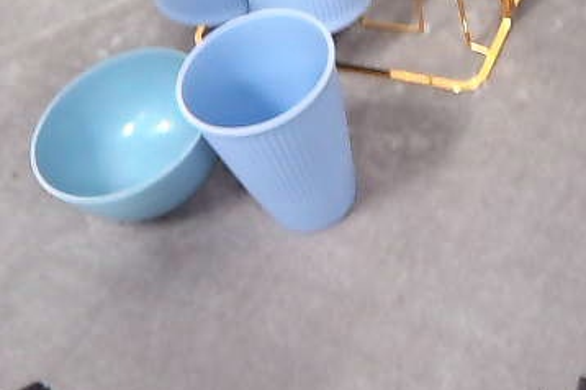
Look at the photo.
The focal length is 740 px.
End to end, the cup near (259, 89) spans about one hundred seventeen millimetres.
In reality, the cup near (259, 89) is seventy-two millimetres wide.
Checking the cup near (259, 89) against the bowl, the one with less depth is the cup.
